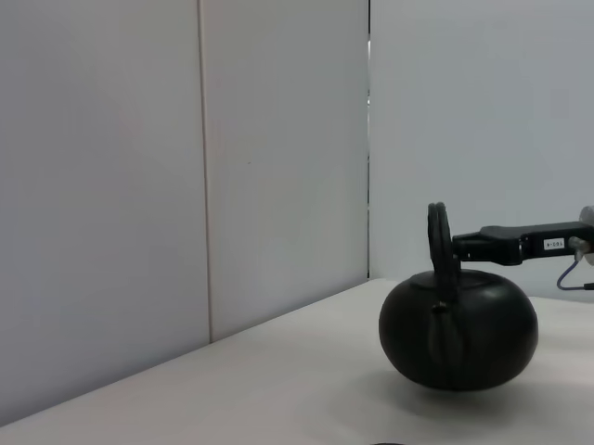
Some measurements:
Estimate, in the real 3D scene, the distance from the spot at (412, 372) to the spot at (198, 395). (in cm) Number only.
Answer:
19.7
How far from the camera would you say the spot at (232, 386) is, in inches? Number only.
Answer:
21.3
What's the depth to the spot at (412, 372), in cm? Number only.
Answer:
46.3
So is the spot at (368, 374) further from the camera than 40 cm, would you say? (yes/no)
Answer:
Yes.
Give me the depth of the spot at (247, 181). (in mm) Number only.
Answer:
704
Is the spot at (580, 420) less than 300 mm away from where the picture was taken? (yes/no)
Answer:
No.
